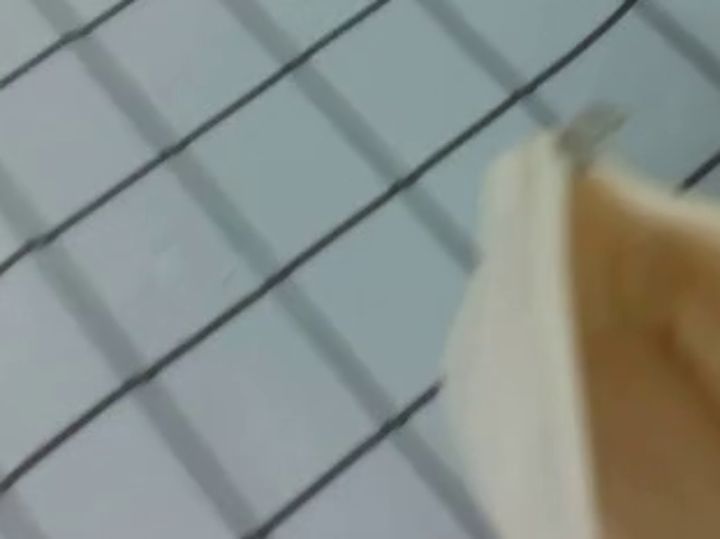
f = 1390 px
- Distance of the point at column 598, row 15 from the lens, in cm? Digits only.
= 35.9
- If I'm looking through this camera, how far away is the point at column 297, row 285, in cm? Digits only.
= 34.2
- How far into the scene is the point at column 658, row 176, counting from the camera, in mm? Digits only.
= 340
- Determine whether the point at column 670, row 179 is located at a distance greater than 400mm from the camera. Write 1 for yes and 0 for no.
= 0
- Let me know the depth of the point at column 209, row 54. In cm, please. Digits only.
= 37.0
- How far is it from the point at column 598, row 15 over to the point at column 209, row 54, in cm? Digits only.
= 10.3
